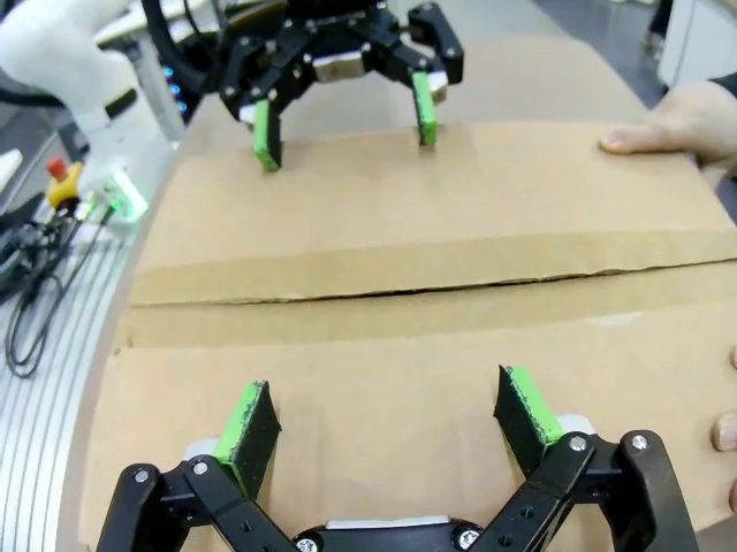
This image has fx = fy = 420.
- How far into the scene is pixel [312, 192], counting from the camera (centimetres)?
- roughly 22.5 centimetres
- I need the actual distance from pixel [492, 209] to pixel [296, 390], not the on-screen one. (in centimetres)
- roughly 12.8 centimetres
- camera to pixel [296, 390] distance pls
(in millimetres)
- roughly 158 millimetres
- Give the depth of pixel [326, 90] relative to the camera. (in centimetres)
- roughly 49.8 centimetres
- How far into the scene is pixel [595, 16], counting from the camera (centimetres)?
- roughly 261.5 centimetres
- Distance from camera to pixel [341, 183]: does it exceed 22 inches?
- no
